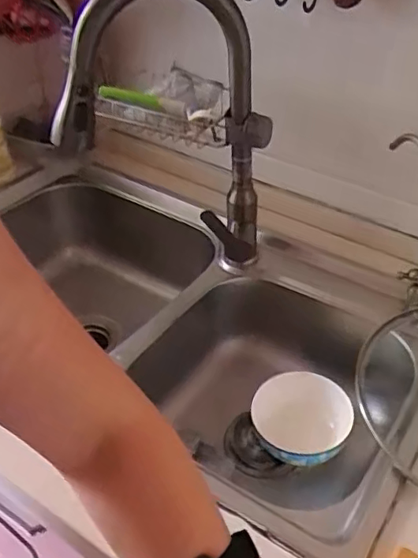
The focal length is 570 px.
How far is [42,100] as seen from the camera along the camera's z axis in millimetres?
1150

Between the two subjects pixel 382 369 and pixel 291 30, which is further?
pixel 291 30

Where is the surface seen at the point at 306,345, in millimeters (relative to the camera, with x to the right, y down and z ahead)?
(146, 100, 851)

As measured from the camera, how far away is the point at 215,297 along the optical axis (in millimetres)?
897

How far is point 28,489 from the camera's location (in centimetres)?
56.3

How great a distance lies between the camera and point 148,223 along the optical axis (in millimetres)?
1038

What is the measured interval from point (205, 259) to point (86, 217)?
27.2cm

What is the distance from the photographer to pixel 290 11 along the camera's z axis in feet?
2.825

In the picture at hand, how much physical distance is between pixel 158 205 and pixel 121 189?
8.8 cm

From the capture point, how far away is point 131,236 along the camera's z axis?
41.92 inches

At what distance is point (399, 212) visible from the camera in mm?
845

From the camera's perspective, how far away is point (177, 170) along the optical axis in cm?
106.6

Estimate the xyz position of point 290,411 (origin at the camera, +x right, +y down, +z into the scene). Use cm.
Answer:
(11.2, 18.2, 77.9)

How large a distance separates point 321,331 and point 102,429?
543mm

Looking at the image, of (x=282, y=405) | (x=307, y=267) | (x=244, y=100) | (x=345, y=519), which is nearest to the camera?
(x=345, y=519)

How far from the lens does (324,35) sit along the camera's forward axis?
0.832 metres

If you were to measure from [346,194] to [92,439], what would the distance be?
65.3 cm

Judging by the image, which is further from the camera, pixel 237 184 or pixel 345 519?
pixel 237 184

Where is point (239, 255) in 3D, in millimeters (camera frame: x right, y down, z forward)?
(41, -32, 775)

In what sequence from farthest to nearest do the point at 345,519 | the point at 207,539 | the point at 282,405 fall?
the point at 282,405 > the point at 345,519 > the point at 207,539

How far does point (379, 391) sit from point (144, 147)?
2.069 ft

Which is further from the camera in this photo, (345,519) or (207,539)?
(345,519)

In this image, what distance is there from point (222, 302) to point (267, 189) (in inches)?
8.47
